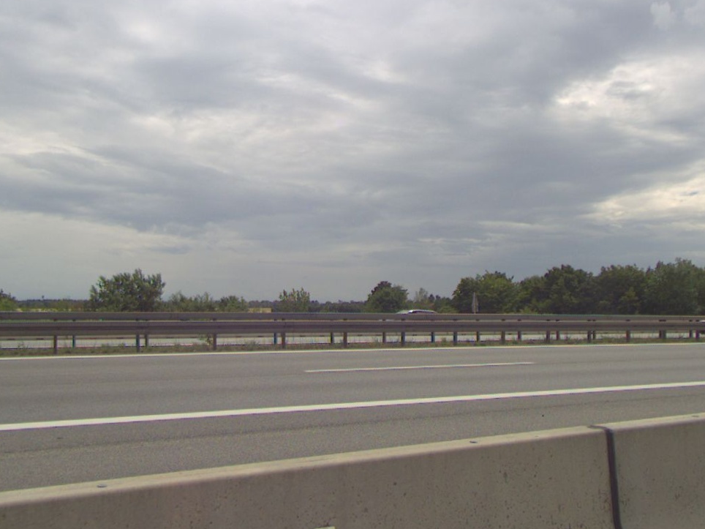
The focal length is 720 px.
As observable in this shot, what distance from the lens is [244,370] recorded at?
40.8 feet

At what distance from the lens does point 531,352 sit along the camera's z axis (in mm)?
18057

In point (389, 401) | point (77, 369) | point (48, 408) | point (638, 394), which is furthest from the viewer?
point (77, 369)

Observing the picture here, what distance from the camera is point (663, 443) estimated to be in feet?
13.5

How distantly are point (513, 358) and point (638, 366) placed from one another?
2519 millimetres

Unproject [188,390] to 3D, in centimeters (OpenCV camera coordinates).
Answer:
(-231, 169, 987)

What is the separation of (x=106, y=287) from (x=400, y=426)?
149 ft

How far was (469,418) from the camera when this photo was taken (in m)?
8.49

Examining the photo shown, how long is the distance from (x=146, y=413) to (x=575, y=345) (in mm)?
15027

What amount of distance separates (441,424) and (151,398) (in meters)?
3.82

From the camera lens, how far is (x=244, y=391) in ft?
32.2

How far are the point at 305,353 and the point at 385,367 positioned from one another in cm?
282

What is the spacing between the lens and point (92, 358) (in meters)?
13.6

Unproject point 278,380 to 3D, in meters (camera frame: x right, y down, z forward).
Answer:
(-1.18, 1.74, 11.22)

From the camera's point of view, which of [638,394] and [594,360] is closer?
[638,394]

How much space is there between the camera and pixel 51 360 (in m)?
13.0

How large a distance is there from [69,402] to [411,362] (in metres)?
7.52

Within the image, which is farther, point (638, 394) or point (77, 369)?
point (77, 369)

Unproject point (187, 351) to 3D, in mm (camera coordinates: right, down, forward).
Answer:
(-3607, 1815, 15334)

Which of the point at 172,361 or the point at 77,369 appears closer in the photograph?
the point at 77,369

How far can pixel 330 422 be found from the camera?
796 centimetres

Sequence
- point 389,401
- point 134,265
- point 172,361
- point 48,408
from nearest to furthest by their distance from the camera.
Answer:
point 48,408
point 389,401
point 172,361
point 134,265

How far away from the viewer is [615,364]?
15.5m
